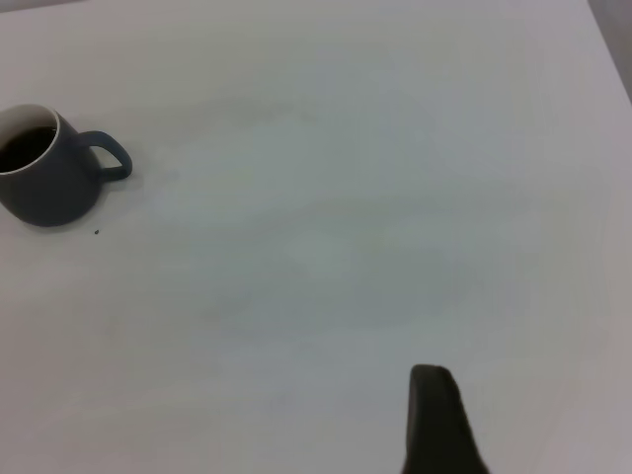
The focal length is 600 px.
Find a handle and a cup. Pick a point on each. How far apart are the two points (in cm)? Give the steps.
Handle: pixel (89, 138), depth ≈ 53.6 cm
Cup: pixel (53, 177), depth ≈ 51.7 cm
Gap in the image plane ≈ 4.3 cm
Depth gap = 53.6 − 51.7 = 1.9 cm
Distance = √(gap in the image plane² + depth gap²) = √(4.3² + 1.9²) = 4.7 cm
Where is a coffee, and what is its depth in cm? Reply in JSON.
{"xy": [30, 145], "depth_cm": 55.1}
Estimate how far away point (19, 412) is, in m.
0.479
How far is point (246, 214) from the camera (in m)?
0.554
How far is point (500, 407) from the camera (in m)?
0.456
